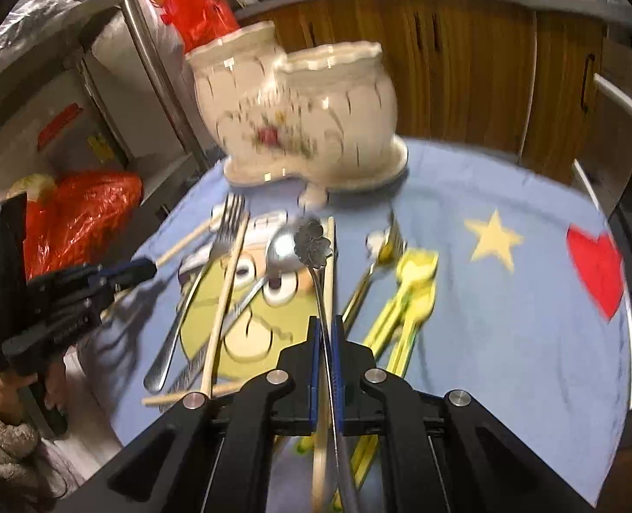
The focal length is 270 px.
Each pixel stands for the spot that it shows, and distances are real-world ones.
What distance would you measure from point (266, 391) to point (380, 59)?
200 millimetres

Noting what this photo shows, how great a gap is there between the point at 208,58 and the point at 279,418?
22.7 cm

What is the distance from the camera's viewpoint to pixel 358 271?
0.585ft

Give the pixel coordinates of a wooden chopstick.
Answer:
[328,271]

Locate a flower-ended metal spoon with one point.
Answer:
(312, 243)

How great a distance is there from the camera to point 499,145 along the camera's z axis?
2.772 feet

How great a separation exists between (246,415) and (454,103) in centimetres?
112.3

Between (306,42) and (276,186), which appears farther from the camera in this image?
(306,42)

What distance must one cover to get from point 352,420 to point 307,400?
0.015 meters

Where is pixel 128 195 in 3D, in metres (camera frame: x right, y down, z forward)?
(-0.338, -0.110, 0.388)

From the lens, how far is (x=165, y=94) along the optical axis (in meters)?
0.398

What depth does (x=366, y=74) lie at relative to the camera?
0.145 m

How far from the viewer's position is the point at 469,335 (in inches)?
5.12

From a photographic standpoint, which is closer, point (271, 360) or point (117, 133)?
point (271, 360)

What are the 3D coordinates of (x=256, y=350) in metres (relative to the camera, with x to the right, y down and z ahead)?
(-0.037, 0.058, 0.157)

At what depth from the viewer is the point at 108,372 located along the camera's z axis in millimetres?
164

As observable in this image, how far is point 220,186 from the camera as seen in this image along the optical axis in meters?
0.282

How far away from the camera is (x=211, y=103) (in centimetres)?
18.0

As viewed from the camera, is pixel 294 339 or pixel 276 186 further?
pixel 276 186
